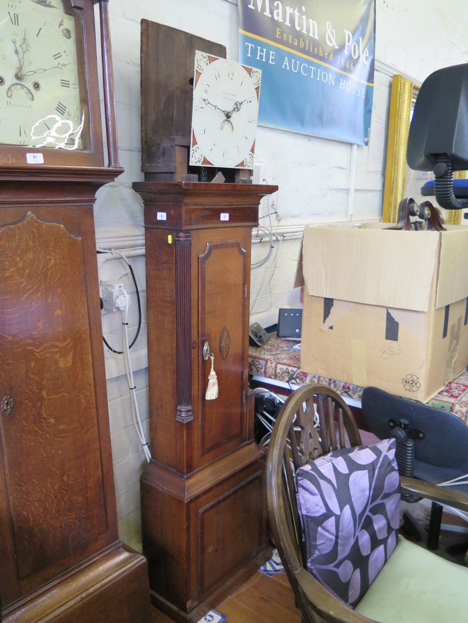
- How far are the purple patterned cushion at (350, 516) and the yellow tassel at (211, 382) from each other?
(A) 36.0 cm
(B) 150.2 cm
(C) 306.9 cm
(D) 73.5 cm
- (D)
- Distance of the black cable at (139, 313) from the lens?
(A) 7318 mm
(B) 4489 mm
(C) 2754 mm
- (C)
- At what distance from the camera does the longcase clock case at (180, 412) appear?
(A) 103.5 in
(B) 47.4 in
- (A)
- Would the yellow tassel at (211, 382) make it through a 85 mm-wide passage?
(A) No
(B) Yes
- (B)
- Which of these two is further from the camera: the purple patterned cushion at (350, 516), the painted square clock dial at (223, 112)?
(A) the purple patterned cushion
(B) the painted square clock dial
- (B)
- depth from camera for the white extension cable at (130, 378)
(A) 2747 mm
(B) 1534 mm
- (A)
